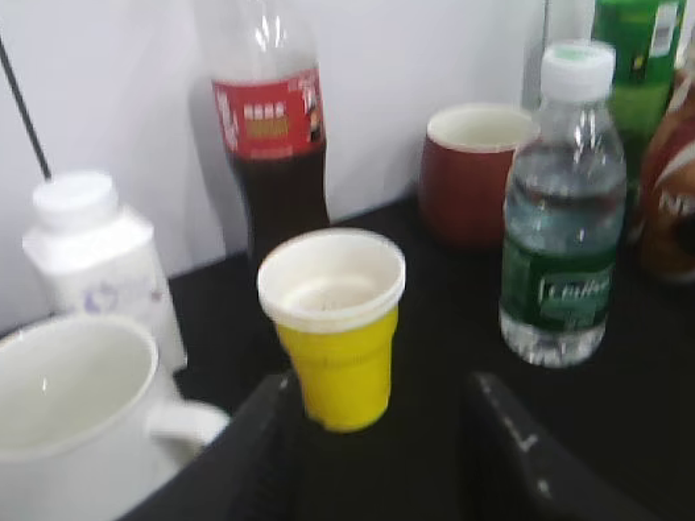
(1) Can you tell me which is farther away, point column 169, row 19 or point column 5, row 297?
A: point column 5, row 297
B: point column 169, row 19
Solution: A
(2) Can you tell me which is farther away, point column 413, row 379 or point column 397, row 73?
A: point column 397, row 73
B: point column 413, row 379
Solution: A
(3) Can you tell me which is farther away, point column 499, row 34 or point column 131, row 128?
A: point column 499, row 34
B: point column 131, row 128
Solution: A
(4) the depth at point column 453, row 168?
A: 21.5 cm
B: 207.4 cm
C: 97.4 cm
D: 45.7 cm
Solution: D
(5) Measure how far point column 169, row 19 and point column 413, row 379 are from each other.
A: 17.2 cm
B: 25.4 cm
Solution: B
(6) Point column 397, row 73 to point column 499, row 34, how far?
A: 2.4 cm
B: 1.2 cm
C: 9.9 cm
D: 4.8 cm
Solution: C
(7) Please determine how far apart point column 131, row 128 and point column 5, row 297 are.
A: 14.5 cm
B: 7.5 cm
C: 3.8 cm
Solution: A
